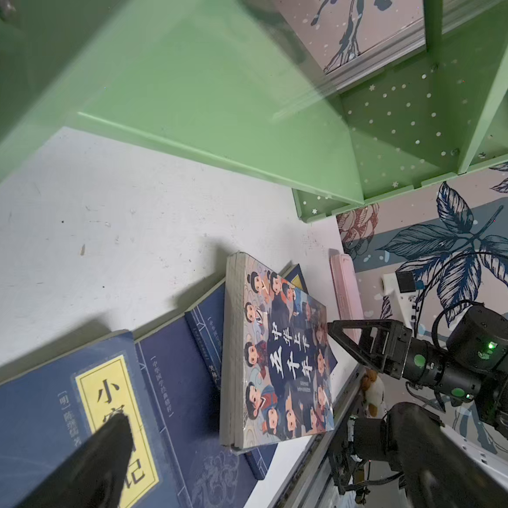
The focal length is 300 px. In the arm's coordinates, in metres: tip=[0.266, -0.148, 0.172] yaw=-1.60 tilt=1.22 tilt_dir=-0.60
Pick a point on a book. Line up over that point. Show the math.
Book: at (275, 347)
Going straight down, the gripper lands at: (43, 419)
Gap right in the image: about 0.200 m
Gap up in the image: about 0.062 m
Image right, in the arm's axes = (cos(yaw), sin(yaw)) = (cos(-1.60), sin(-1.60)) = (-0.029, -1.000)
Image up, in the arm's axes = (-sin(yaw), cos(yaw)) = (1.000, -0.029)
Move = gap right * image right + gap up * image up = 0.200 * (-0.029, -1.000) + 0.062 * (1.000, -0.029) = (0.056, -0.202) m
Target = tip + move = (0.266, -0.148) + (0.056, -0.202) = (0.322, -0.350) m
Length of the move = sqrt(0.056^2 + (-0.202)^2) = 0.210 m
Lined up to begin with (within 0.02 m)? 0.210 >= 0.02, so no
